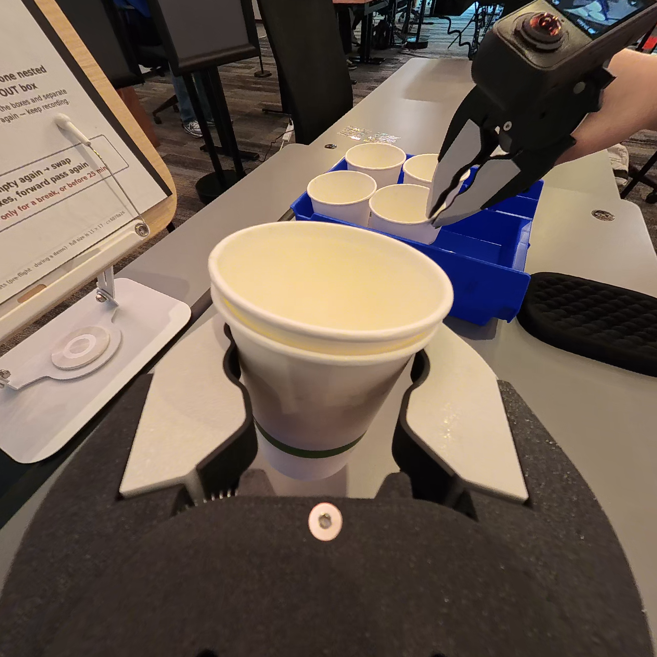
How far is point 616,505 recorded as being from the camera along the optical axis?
0.240 metres

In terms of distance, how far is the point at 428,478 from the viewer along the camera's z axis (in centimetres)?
6.7

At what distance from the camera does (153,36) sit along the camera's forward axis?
251.1 cm

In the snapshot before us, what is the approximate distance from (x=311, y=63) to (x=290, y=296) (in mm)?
1266

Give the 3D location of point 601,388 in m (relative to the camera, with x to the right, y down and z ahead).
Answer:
(0.301, 0.067, 0.305)

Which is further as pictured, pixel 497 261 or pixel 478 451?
pixel 497 261

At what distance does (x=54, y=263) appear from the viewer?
22.0 cm

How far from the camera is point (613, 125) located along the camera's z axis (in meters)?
0.214

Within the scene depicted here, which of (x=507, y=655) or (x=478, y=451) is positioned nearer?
(x=507, y=655)

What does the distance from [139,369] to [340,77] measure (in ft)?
4.541

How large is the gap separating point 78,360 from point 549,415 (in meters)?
0.527

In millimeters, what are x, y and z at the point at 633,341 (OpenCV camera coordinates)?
(352, 15, 318)

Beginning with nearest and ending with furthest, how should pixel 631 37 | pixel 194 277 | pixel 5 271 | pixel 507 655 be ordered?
pixel 507 655
pixel 631 37
pixel 5 271
pixel 194 277

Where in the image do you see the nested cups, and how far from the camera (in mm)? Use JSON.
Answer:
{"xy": [326, 341], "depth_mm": 73}

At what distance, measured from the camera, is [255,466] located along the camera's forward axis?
0.871 feet

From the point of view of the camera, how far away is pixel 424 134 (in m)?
0.821

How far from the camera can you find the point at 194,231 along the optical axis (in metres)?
0.495

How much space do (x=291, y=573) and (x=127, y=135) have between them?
358mm
